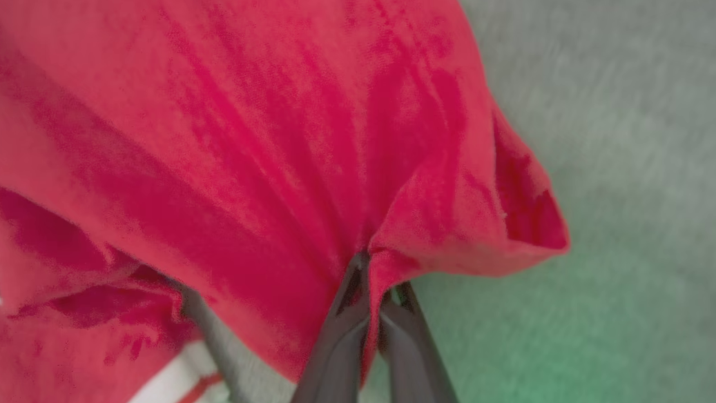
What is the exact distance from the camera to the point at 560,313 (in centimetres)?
8.4

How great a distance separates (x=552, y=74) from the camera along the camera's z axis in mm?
85

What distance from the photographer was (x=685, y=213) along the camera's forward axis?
7.7cm

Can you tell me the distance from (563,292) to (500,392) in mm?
32

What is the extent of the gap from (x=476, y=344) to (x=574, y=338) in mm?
24

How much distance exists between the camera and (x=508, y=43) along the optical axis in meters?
0.088

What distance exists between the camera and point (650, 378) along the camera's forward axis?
7.8 centimetres

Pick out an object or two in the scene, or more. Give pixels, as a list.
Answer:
- cloth (468,221)

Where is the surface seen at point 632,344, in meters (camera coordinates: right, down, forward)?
(0.069, 0.036, 0.080)

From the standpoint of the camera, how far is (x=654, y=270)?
78 millimetres

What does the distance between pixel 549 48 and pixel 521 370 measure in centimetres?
8.3

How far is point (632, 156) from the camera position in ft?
0.263

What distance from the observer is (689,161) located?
0.077m

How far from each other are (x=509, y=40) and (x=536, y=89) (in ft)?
0.047

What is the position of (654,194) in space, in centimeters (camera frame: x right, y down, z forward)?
(7.1, -0.2, 7.9)
